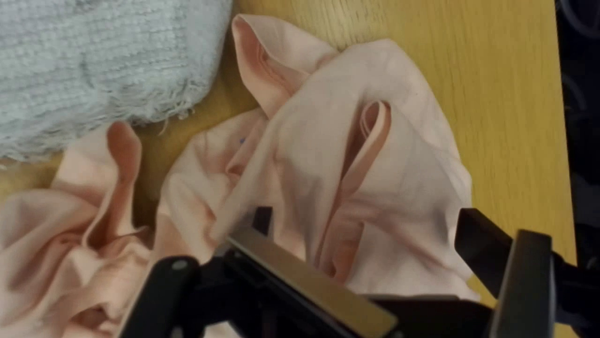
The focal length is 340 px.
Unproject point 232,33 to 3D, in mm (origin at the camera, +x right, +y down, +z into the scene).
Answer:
(-36, -71, 177)

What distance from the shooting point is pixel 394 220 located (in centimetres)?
15.6

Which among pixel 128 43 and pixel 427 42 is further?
pixel 427 42

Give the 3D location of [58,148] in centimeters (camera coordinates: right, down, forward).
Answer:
(-11.8, -1.1, 16.8)

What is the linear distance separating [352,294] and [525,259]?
5.9cm

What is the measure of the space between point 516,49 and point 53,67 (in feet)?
0.866

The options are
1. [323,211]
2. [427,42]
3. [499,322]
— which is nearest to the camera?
[499,322]

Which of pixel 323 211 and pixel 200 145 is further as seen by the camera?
pixel 200 145

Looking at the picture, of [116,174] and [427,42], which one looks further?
[427,42]

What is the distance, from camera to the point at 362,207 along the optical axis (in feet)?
0.514

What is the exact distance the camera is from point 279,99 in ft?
0.577

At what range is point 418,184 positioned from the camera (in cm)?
16.0

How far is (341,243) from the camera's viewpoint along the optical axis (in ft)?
0.508

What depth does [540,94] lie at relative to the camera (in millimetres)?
237

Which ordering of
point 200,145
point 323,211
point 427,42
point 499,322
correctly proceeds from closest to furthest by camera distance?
point 499,322, point 323,211, point 200,145, point 427,42

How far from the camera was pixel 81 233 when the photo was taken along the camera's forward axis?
0.174 metres

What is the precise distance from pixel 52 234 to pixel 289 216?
0.115 m

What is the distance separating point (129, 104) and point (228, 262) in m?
0.107

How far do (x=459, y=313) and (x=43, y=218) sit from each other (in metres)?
0.180

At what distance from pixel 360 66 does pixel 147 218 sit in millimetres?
139

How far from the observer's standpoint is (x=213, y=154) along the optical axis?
6.97 inches

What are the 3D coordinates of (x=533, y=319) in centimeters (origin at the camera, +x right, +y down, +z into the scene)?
(5.1, 3.3, 7.6)

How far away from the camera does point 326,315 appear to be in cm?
7.9
